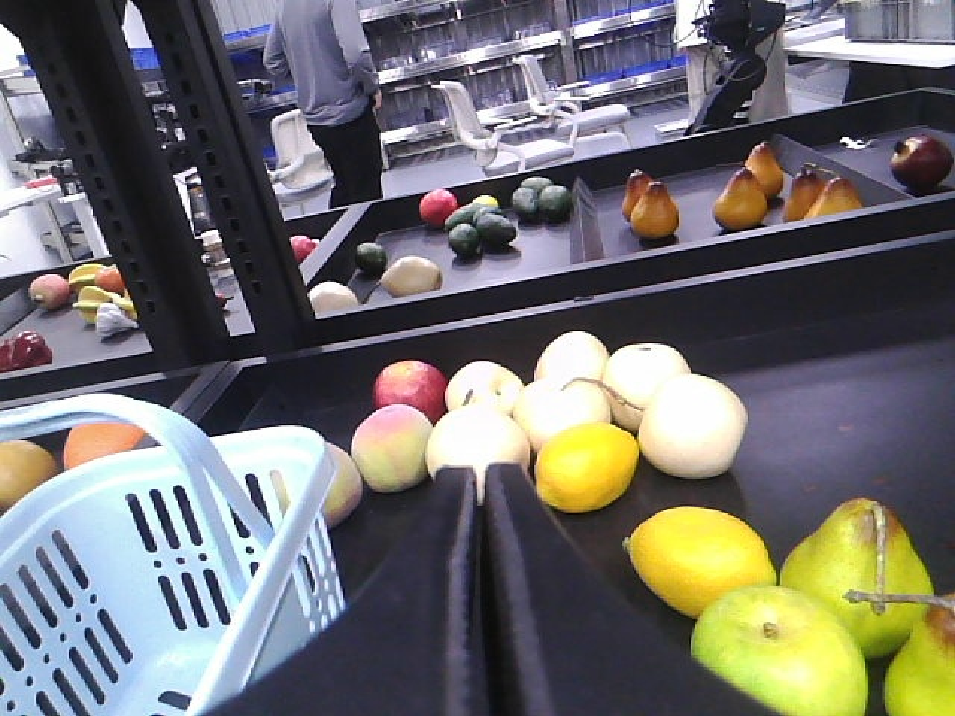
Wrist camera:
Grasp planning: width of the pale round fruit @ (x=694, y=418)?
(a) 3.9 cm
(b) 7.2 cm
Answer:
(b)
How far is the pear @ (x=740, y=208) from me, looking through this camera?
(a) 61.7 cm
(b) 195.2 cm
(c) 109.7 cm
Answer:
(c)
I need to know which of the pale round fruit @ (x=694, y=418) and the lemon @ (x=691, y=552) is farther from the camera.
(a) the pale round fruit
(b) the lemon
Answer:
(a)
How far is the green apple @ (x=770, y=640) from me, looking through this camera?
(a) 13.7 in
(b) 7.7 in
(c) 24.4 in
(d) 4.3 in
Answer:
(a)
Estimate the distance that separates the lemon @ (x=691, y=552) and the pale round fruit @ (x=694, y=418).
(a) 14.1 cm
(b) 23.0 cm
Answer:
(a)
